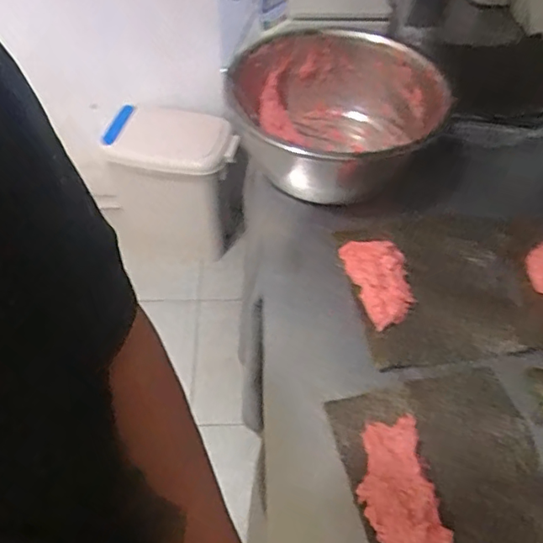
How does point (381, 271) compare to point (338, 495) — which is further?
point (381, 271)

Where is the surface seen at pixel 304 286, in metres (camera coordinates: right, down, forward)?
(0.041, 0.018, 0.644)

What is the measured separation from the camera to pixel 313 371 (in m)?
0.56

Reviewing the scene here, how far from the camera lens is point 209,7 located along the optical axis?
121.4 centimetres

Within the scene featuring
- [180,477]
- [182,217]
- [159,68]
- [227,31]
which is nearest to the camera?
[180,477]

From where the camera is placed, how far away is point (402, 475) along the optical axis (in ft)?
1.53

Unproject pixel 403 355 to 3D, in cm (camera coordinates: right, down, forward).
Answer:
(14.1, 9.0, 56.0)

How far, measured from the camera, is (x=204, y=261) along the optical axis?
1.63 m

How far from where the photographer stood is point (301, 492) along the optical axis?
0.48m

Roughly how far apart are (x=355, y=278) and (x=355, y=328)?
0.06m

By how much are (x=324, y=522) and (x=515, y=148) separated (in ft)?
2.04

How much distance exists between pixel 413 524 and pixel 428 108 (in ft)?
1.66

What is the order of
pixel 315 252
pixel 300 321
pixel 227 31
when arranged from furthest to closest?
pixel 227 31 → pixel 315 252 → pixel 300 321

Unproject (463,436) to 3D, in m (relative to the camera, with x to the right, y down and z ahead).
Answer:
(0.185, 0.159, 0.507)

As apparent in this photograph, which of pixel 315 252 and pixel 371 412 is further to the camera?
pixel 315 252

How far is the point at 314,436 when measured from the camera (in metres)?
0.51

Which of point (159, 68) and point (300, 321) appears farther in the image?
point (159, 68)

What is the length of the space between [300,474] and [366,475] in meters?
0.06

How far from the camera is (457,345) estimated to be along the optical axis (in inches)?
22.59

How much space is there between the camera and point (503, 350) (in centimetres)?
57.1

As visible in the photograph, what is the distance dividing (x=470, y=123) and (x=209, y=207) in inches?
33.55

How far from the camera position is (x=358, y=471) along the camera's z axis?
1.585ft

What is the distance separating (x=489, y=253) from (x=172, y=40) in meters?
0.98
